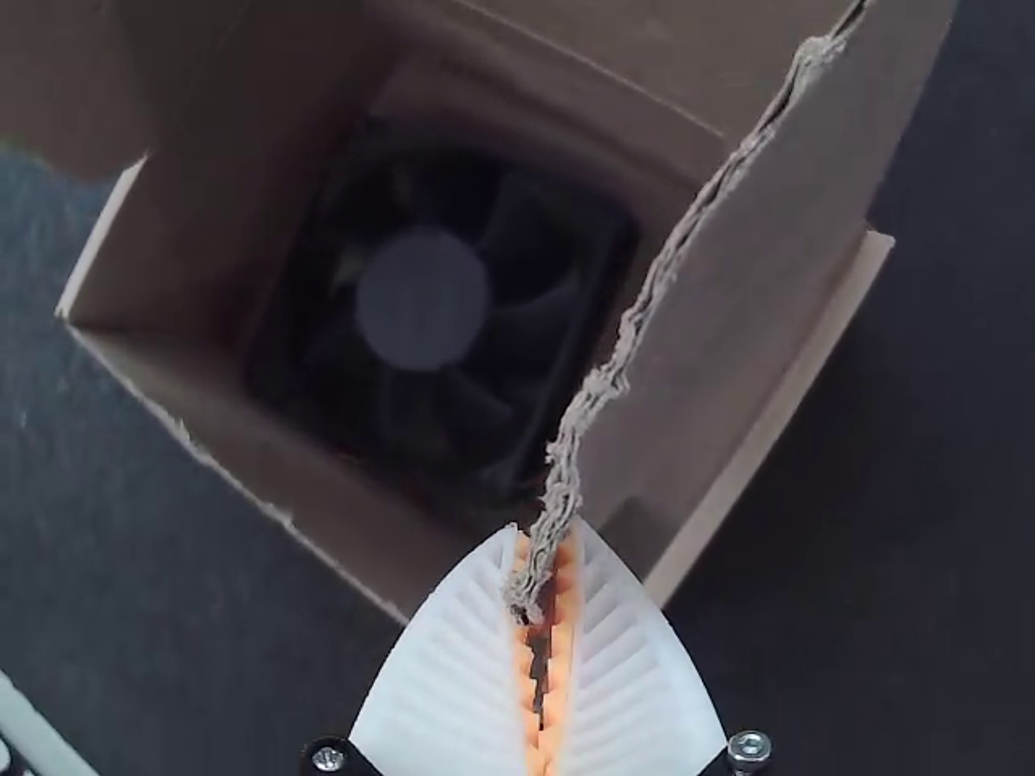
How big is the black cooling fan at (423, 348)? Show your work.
True size ≈ 10.0 cm
Endpoints: (374, 466), (502, 160)
Size in pixels = √((502 − 374)² + (466 − 160)²) = 332 px
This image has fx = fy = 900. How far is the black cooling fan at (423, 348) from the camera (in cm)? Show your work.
Depth = focal length × true size ÷ size in pixels = 900 × 10.0 ÷ 332 = 27.1 cm
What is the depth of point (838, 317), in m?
0.17
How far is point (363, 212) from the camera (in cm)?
26.5
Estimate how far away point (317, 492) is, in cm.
23.0
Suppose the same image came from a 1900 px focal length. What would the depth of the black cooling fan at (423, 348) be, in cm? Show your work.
Depth = focal length × true size ÷ size in pixels = 1900 × 10.0 ÷ 332 = 57.2 cm
